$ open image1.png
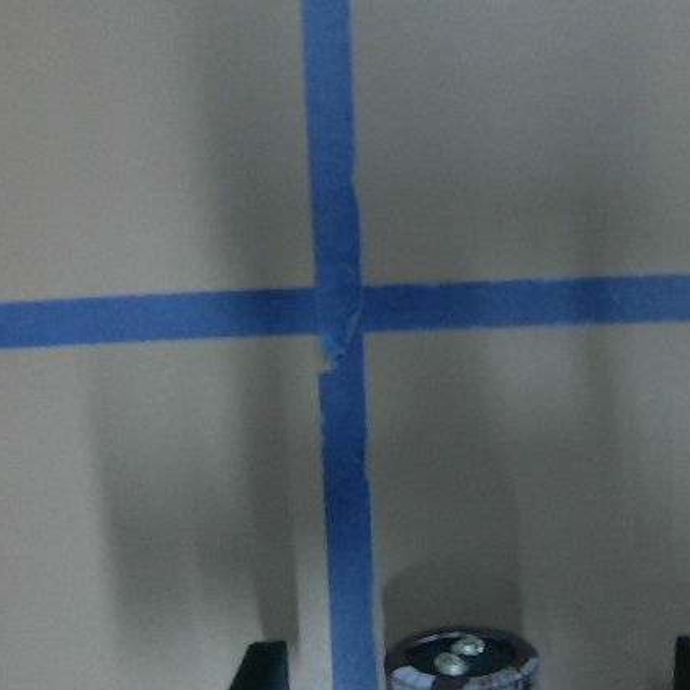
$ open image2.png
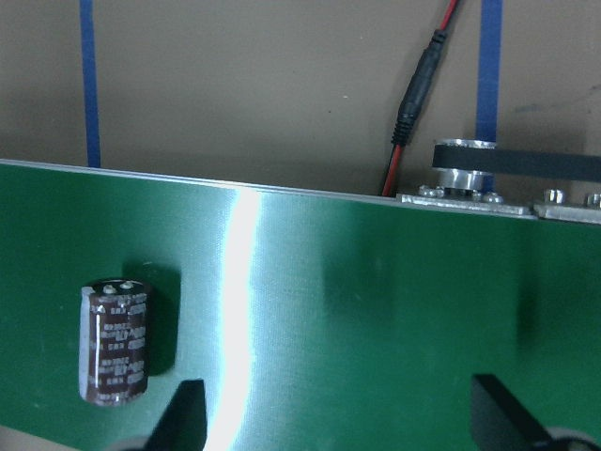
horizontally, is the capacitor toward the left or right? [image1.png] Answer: right
